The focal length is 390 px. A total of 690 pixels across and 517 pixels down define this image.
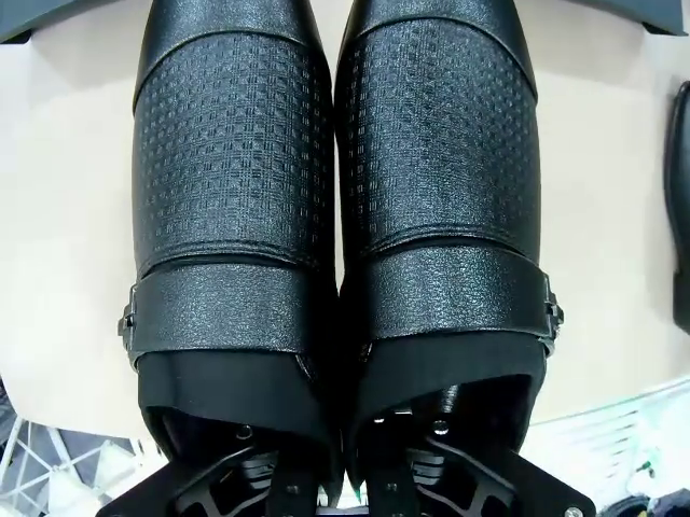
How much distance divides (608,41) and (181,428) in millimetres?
426

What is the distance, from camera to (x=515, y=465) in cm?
8.2

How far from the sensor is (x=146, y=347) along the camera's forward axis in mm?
93

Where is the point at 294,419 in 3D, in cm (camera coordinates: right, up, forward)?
(-1.2, -3.9, 9.2)

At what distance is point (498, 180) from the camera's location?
4.15 inches

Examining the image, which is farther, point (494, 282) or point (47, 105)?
point (47, 105)

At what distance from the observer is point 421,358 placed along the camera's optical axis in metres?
0.094

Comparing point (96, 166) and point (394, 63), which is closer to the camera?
point (394, 63)

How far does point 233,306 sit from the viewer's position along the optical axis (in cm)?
9.3

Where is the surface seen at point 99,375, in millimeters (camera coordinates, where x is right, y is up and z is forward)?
(-223, -101, 297)

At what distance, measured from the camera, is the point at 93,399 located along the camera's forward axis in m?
0.301

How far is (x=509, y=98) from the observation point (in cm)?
10.8

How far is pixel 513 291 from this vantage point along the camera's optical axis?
98mm

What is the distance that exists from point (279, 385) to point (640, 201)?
37.6 centimetres

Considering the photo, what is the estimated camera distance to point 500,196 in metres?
0.105

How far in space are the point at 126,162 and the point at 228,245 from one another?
9.05 inches

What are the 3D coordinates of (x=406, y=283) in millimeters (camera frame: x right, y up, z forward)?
(16, -5, 100)

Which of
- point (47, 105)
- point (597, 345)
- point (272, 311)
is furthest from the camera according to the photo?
point (597, 345)

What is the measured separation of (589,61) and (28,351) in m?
0.597

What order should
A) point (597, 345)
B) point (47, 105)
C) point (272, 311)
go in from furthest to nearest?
point (597, 345), point (47, 105), point (272, 311)

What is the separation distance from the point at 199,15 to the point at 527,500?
16.4 centimetres

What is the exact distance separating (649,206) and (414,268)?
1.147 feet

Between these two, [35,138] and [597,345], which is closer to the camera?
[35,138]
